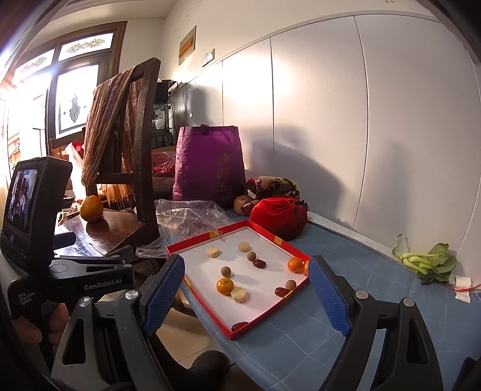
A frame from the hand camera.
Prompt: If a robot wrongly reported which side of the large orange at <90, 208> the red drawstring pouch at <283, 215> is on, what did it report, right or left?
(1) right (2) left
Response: 2

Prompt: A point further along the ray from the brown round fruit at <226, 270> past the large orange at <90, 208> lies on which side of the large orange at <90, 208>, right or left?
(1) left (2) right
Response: 1

